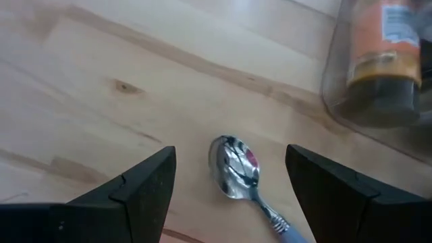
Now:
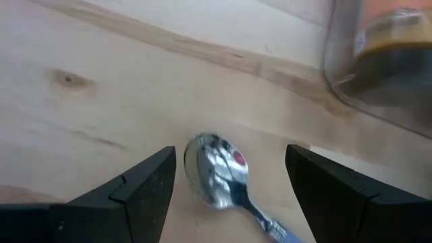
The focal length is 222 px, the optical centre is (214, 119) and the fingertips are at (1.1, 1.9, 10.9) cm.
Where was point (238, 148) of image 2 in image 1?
[251, 149]
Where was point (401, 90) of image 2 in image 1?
[384, 112]
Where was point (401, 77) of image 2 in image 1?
[383, 102]
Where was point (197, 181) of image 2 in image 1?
[217, 171]
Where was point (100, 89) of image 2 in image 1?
[147, 96]
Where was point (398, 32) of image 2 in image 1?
[380, 66]
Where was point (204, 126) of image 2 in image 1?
[225, 131]
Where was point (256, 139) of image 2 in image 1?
[266, 145]
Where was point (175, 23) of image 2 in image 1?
[204, 51]
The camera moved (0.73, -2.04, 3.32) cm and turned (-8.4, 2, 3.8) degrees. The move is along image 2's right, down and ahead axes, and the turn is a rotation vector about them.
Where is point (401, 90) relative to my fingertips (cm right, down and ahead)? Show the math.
In image 1: (384, 112)
Lens distortion: small
With the camera's turn undone = (384, 112) rotated by (8.4, -2, -3.8) degrees = (373, 69)
Shift in x = 373 − 401 = -28 px
Pixels from centre = 373 − 214 = 159 px
Depth = (focal length × move right − pixels from centre × move ahead) ÷ shift = (222 × 0.73 − 159 × 3.32) ÷ (-28) = (162.06 − 527.88) ÷ (-28) = -365.82 ÷ (-28) = 13.1 cm
Right of the camera ≈ 11.2 cm
Down from the camera ≈ -1.7 cm
Offset = (right, down, depth) − fingertips = (11.2, -1.7, 13.1) − (1.1, 1.9, 10.9) = (10.1, -3.6, 2.2) cm
Between the fingers? no
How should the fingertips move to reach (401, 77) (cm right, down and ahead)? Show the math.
In image 1: (383, 102)
Lens distortion: small
With the camera's turn undone = (383, 102) rotated by (8.4, -2, -3.8) degrees = (373, 58)
Shift in x = 373 − 401 = -28 px
Pixels from centre = 373 − 214 = 159 px
Depth = (focal length × move right − pixels from centre × move ahead) ÷ shift = (222 × 0.73 − 159 × 3.32) ÷ (-28) = (162.06 − 527.88) ÷ (-28) = -365.82 ÷ (-28) = 13.1 cm
Right of the camera ≈ 11.2 cm
Down from the camera ≈ -2.5 cm
Offset = (right, down, depth) − fingertips = (11.2, -2.5, 13.1) − (1.1, 1.9, 10.9) = (10.1, -4.4, 2.2) cm
Between the fingers? no
